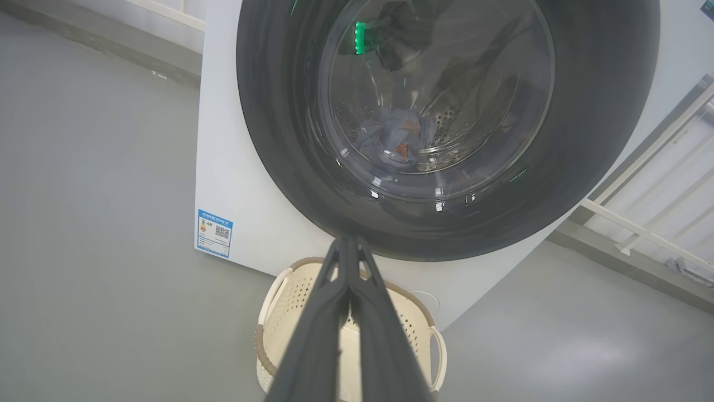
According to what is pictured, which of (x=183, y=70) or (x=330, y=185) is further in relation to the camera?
(x=183, y=70)

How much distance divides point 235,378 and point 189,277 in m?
0.225

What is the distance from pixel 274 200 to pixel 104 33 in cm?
117.9

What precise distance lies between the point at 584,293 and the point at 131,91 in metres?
1.995

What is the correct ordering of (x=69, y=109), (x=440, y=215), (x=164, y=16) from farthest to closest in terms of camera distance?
(x=164, y=16)
(x=69, y=109)
(x=440, y=215)

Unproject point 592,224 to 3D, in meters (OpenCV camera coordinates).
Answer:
(1.434, 0.056, 1.618)

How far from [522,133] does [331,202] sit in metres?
0.286

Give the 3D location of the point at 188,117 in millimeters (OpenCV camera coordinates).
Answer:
(-621, -355, 958)

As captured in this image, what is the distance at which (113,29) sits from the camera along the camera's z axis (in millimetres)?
1009

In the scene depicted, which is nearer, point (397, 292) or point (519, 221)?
point (519, 221)

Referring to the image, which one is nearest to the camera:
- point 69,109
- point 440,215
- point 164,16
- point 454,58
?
point 454,58

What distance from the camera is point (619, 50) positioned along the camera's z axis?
27.0cm

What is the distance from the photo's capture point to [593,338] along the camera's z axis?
36.00 inches

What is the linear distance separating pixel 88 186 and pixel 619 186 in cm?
218.3

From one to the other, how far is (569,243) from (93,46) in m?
2.445

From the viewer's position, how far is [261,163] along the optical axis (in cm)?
43.5

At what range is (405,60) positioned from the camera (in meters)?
0.339

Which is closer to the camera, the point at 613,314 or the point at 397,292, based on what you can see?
the point at 397,292

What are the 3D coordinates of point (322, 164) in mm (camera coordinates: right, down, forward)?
(-55, -76, 404)

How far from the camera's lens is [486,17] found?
29.4 centimetres

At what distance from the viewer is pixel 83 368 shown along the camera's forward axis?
365mm

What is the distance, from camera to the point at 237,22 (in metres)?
0.324

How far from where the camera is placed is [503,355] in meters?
0.704
